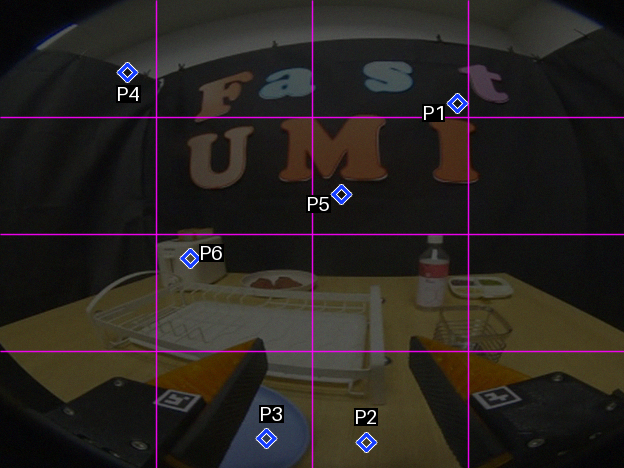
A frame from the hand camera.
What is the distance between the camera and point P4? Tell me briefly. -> Approximately 34.1 inches.
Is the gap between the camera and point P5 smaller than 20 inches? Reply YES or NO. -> NO
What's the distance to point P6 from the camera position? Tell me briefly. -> Roughly 27.6 inches.
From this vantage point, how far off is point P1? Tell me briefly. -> Close to 30.4 inches.
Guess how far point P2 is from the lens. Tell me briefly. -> Depth: 7.8 inches.
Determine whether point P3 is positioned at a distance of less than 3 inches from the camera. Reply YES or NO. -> NO
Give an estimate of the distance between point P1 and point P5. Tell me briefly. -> ~21.4 inches
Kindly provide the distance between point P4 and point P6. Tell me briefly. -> About 42.4 inches, straight-line.
